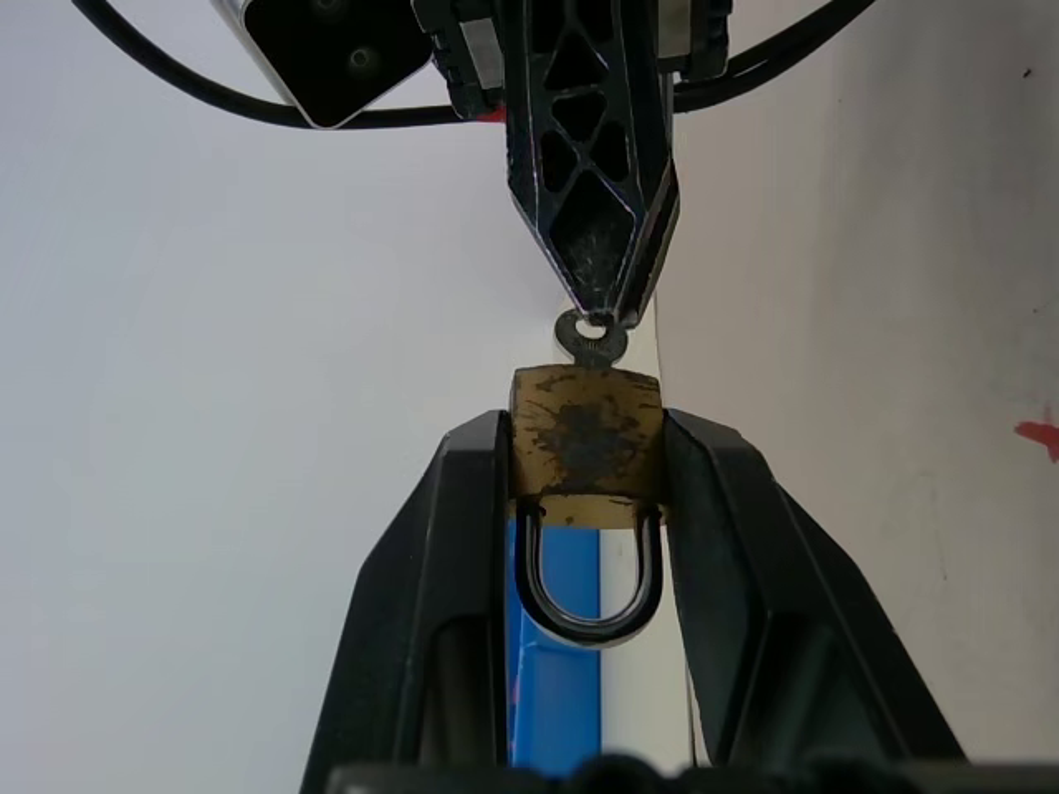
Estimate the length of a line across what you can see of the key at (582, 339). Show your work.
Actual size: about 1.1 cm
Edges: (555, 329), (623, 354)
Size in pixels = sqrt((623 - 555)^2 + (354 - 329)^2) = 72 px
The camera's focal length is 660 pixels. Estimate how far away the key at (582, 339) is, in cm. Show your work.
Depth = focal length * actual size / size in pixels = 660 * 1.1 / 72 = 10.1 cm
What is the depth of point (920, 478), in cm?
16.1
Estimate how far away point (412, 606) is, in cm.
6.1
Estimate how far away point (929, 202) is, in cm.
17.1
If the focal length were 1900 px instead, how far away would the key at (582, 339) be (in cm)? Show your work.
Depth = focal length * actual size / size in pixels = 1900 * 1.1 / 72 = 29.0 cm
